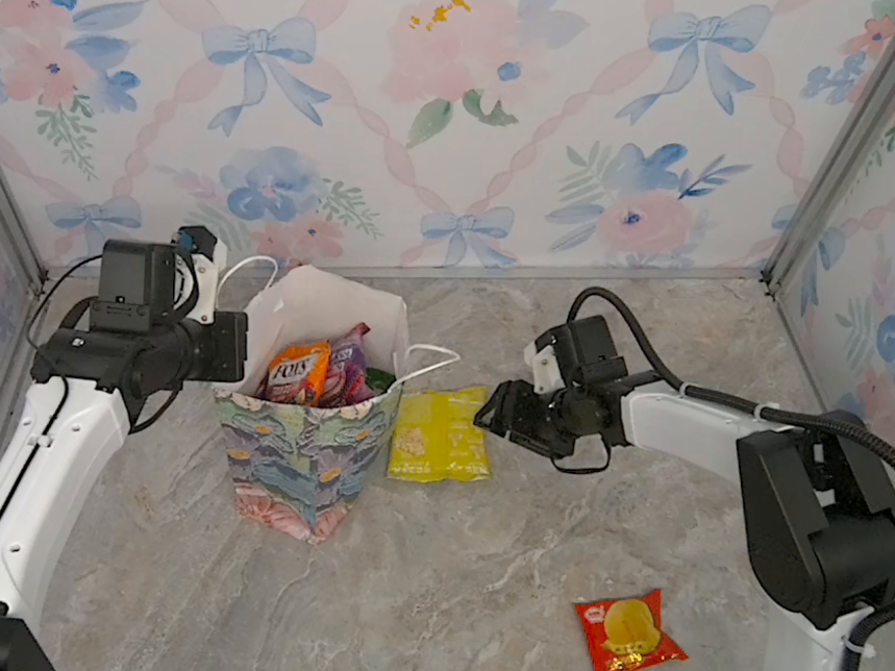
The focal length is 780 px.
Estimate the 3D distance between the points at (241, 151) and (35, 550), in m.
0.752
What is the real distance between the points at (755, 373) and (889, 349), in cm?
16.1
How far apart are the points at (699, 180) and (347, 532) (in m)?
0.726
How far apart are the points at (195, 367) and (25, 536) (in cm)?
27.2
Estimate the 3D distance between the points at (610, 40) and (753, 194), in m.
0.353
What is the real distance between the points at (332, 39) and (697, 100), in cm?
49.2
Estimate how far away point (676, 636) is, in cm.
87.6
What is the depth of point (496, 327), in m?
1.169
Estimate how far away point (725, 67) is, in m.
1.007
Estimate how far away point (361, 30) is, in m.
0.967
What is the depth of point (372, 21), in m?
0.957
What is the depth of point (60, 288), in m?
0.658
